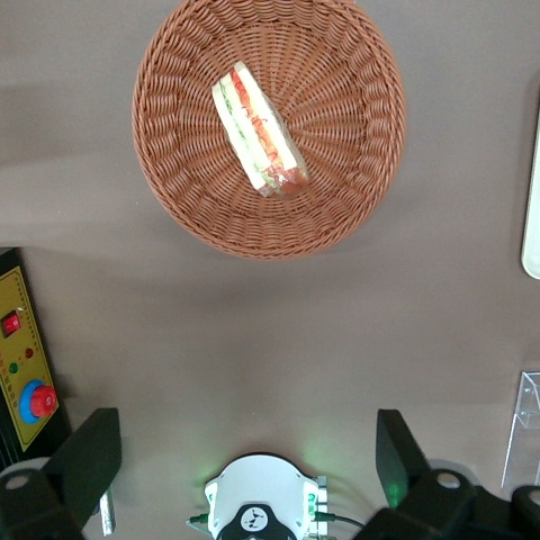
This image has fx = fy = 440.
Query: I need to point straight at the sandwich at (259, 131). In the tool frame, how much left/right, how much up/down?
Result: left: 11 mm and up: 148 mm
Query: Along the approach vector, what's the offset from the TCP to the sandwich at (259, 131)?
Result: 289 mm
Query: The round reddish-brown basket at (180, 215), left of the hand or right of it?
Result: left
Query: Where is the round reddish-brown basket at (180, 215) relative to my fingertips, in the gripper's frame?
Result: left: 105 mm, up: 64 mm and forward: 354 mm
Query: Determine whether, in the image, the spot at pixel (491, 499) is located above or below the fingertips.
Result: below
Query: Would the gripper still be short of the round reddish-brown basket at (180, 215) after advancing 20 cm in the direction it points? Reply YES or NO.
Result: YES
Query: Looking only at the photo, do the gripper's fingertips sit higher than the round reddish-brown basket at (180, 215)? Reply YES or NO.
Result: NO
